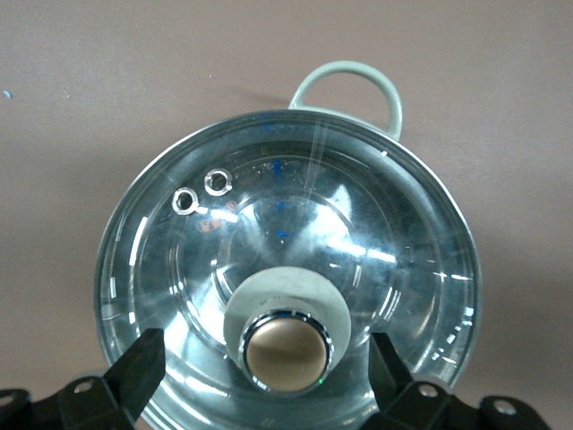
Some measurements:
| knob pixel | (286, 353) |
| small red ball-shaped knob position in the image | not found |
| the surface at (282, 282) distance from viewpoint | 18.2cm |
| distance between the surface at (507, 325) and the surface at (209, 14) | 43.0cm |
